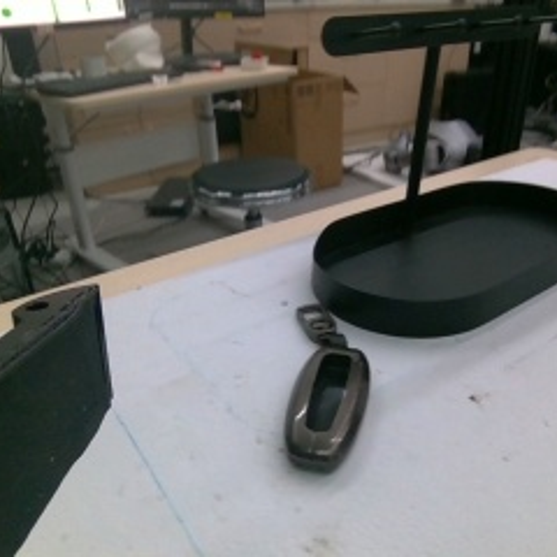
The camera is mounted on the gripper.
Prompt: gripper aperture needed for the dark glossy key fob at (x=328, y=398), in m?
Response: around 0.04 m

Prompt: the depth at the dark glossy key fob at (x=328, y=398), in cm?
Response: around 27 cm

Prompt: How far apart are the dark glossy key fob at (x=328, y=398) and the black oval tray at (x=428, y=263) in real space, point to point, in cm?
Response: around 21 cm

